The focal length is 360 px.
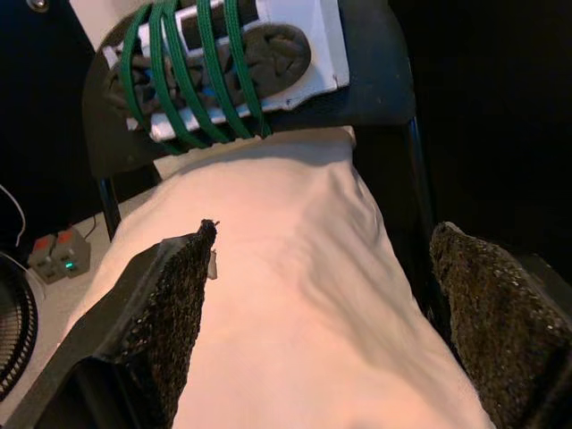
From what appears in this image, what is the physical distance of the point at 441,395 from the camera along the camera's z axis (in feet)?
0.652

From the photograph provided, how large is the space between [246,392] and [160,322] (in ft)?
0.517

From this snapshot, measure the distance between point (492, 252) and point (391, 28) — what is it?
336 mm

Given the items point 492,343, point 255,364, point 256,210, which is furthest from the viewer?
point 256,210

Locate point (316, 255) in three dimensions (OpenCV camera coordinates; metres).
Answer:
(0.026, 0.035, 0.281)

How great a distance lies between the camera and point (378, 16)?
0.352 m

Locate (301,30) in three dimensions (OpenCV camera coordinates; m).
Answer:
(0.018, -0.171, 0.342)

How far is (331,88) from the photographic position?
37.1 centimetres

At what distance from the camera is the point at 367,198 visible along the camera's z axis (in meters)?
0.404

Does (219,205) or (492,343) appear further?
(219,205)

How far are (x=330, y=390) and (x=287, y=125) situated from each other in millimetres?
287

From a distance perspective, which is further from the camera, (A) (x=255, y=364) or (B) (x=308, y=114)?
(B) (x=308, y=114)

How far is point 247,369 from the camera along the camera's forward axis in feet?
0.695

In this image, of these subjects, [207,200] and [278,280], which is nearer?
[278,280]

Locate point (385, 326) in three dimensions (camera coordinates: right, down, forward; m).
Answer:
(0.073, 0.082, 0.256)

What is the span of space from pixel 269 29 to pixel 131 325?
34.2 cm

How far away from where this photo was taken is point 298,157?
42.9 cm

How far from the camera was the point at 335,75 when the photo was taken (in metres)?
0.368

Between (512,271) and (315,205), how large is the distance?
0.262 meters

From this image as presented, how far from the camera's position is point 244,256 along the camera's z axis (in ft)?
0.890

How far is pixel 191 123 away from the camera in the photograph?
1.347 ft

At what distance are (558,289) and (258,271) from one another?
0.205 m

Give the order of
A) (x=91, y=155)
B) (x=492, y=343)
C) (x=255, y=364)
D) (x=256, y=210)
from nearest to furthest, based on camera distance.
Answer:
1. (x=492, y=343)
2. (x=255, y=364)
3. (x=256, y=210)
4. (x=91, y=155)
